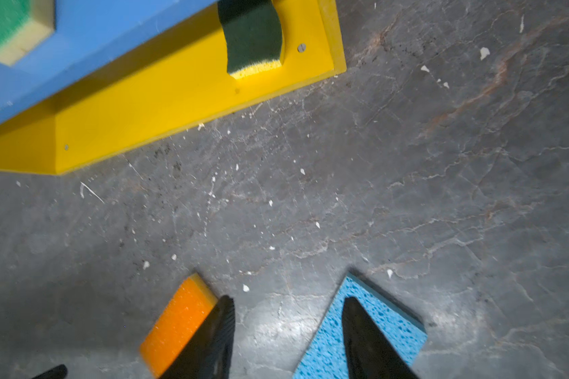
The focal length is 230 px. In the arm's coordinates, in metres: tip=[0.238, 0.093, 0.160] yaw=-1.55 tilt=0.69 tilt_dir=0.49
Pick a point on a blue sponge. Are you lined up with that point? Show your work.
Blue sponge: at (324, 359)
Where the gripper would land if it went straight down: (338, 247)
Offset right in the picture ≈ -0.014 m
Offset up in the picture ≈ -0.094 m
Picture right, in the arm's axes = (cos(yaw), sin(yaw)) = (cos(-1.55), sin(-1.55)) = (0.021, -1.000)
Picture up, in the arm's axes = (-sin(yaw), cos(yaw)) = (1.000, 0.021)
Move = offset right * picture right + offset up * picture up = -0.014 * (0.021, -1.000) + (-0.094) * (1.000, 0.021) = (-0.094, 0.012) m
New position = tip + move = (0.238, 0.093) + (-0.094, 0.012) = (0.144, 0.105) m
Length of the move = sqrt((-0.094)^2 + 0.012^2) = 0.095 m
Lined up (within 0.02 m)? 0.095 >= 0.02, so no
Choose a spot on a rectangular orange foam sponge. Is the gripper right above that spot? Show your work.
Rectangular orange foam sponge: at (192, 301)
Where the gripper would land if it went straight down: (338, 247)
Offset right in the picture ≈ -0.165 m
Offset up in the picture ≈ -0.062 m
Picture right, in the arm's axes = (cos(yaw), sin(yaw)) = (cos(-1.55), sin(-1.55)) = (0.021, -1.000)
Picture up, in the arm's axes = (-sin(yaw), cos(yaw)) = (1.000, 0.021)
Move = offset right * picture right + offset up * picture up = -0.165 * (0.021, -1.000) + (-0.062) * (1.000, 0.021) = (-0.065, 0.164) m
New position = tip + move = (0.238, 0.093) + (-0.065, 0.164) = (0.173, 0.257) m
Length of the move = sqrt((-0.065)^2 + 0.164^2) = 0.176 m
Lined up (within 0.02 m)? 0.176 >= 0.02, so no
